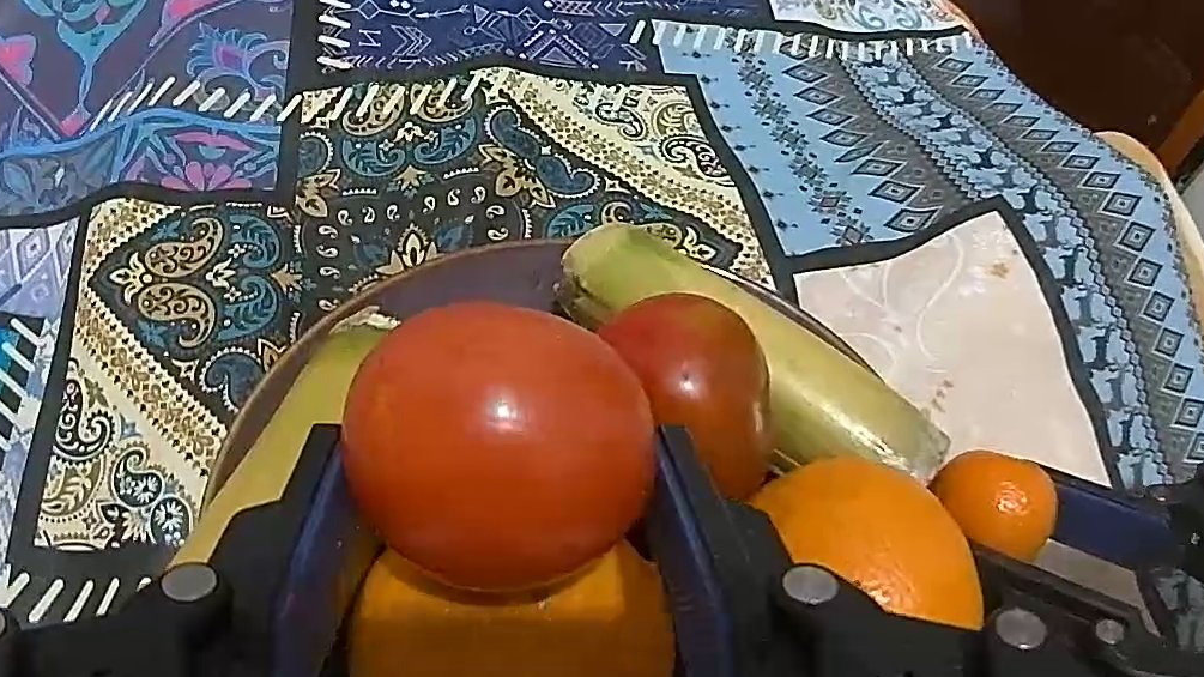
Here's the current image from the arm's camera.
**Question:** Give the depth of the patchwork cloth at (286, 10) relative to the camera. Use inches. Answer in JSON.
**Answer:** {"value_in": 11.2}

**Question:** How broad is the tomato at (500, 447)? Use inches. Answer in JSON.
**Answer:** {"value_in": 1.9}

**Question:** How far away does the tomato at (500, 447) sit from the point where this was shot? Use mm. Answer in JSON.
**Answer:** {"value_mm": 102}

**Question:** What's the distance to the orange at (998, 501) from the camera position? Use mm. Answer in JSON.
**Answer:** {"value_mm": 136}

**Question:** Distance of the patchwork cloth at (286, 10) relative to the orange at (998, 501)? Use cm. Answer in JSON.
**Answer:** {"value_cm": 29.9}

